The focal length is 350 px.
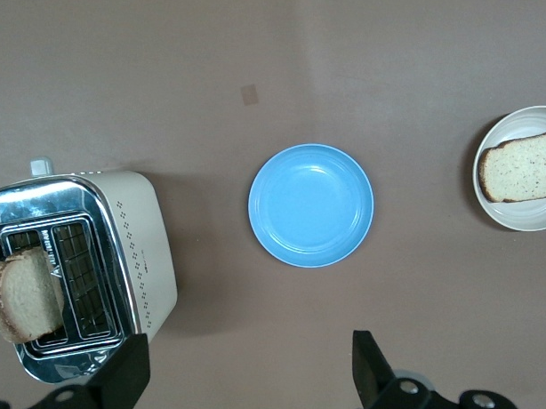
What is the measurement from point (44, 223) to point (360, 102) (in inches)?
18.36

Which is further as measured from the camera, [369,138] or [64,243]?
[369,138]

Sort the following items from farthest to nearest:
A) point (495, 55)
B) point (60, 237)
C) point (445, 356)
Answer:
point (445, 356)
point (495, 55)
point (60, 237)

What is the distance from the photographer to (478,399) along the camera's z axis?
9.4cm

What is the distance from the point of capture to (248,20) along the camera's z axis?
533 millimetres

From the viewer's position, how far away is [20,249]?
39.9cm

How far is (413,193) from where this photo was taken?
56.6 cm

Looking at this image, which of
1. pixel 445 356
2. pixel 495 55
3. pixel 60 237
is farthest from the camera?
pixel 445 356

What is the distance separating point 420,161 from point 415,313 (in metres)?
0.26

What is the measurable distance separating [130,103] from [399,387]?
0.56m

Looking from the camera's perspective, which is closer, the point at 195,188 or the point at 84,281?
the point at 84,281

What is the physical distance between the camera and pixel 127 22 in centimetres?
53.3

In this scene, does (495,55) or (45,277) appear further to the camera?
(495,55)

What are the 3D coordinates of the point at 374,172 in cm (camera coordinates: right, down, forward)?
(16.6, -5.1, 56.2)

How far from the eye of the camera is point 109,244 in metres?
0.39

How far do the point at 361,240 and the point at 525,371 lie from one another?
39.6cm

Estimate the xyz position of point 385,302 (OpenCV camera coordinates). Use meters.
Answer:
(0.194, 0.170, 0.590)

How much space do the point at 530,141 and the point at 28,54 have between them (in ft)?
2.62

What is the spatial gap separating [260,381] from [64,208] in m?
0.44

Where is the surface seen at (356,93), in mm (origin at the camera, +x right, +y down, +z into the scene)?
(132, -176, 547)

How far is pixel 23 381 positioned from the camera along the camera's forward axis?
603 millimetres

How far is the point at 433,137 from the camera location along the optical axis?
21.86 inches

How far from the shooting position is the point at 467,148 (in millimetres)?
557
